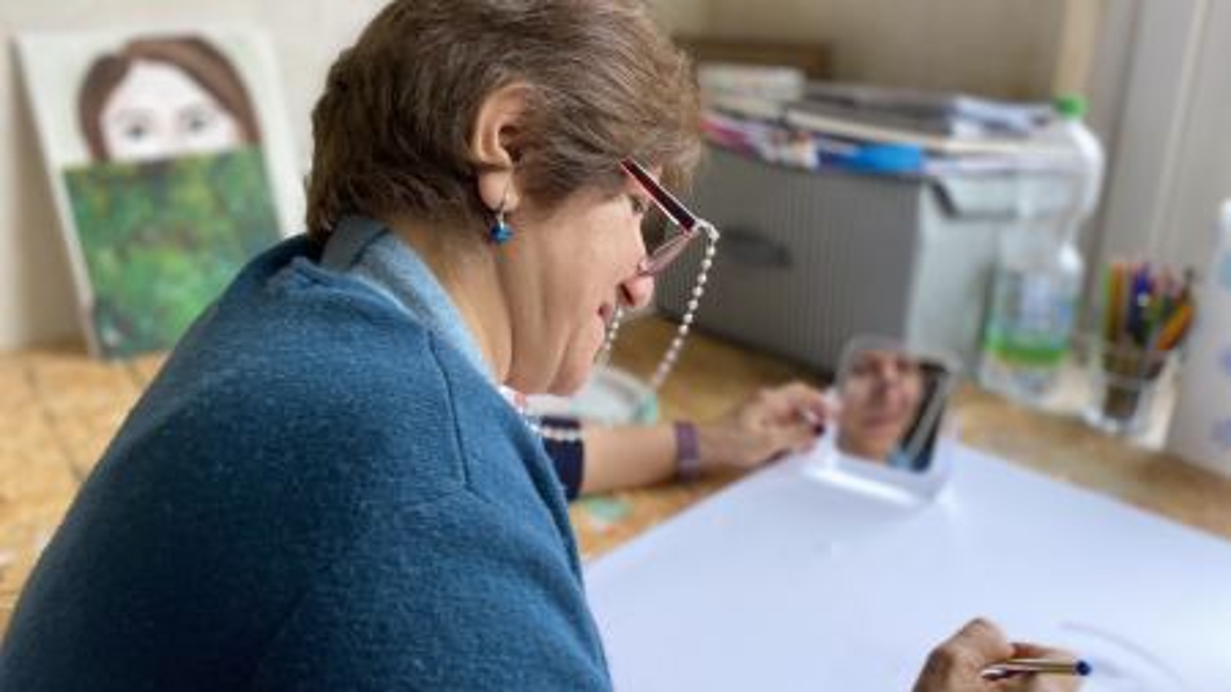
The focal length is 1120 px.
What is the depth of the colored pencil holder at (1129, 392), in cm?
113.2
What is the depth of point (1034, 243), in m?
1.21
